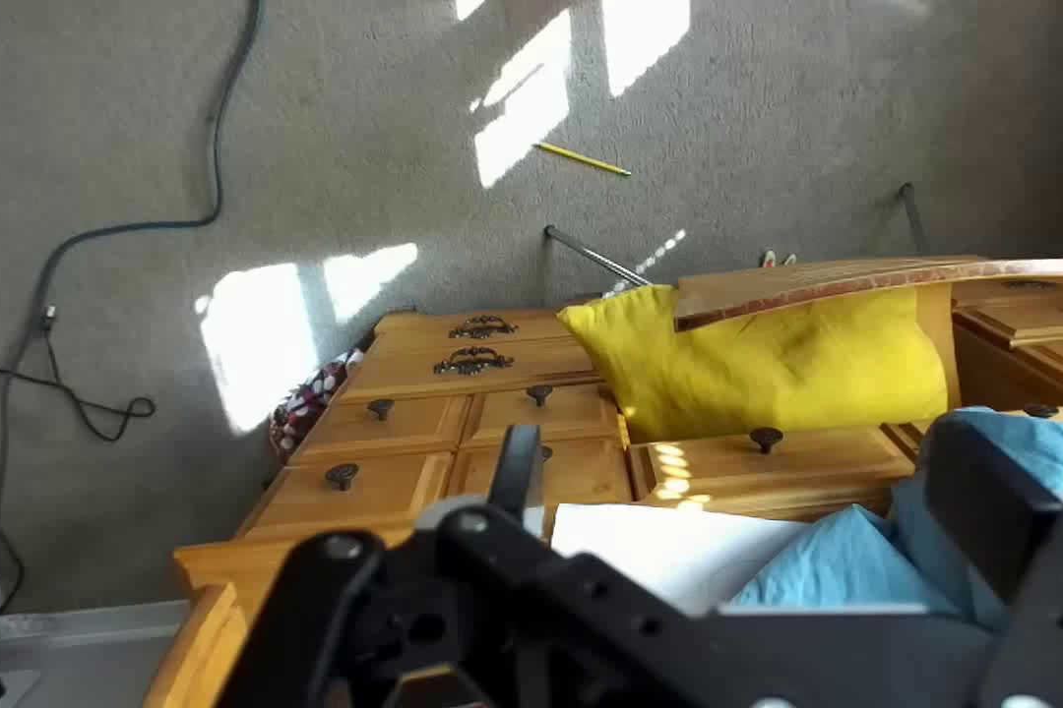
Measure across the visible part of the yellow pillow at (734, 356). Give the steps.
Real span ≈ 37.0 cm
Edges: (598, 367), (930, 342)
Apparent span = √((930 - 598)² + (367 - 342)²) = 333 px
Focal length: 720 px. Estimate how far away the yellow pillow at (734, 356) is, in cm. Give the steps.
Depth = focal length · real span / apparent span = 720 · 37.0 / 333 = 80.0 cm
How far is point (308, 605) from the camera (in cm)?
9.5
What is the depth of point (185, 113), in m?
1.175
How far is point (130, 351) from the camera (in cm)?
130.3
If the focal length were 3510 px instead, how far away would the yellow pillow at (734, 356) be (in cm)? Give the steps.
Depth = focal length · real span / apparent span = 3510 · 37.0 / 333 = 390.0 cm
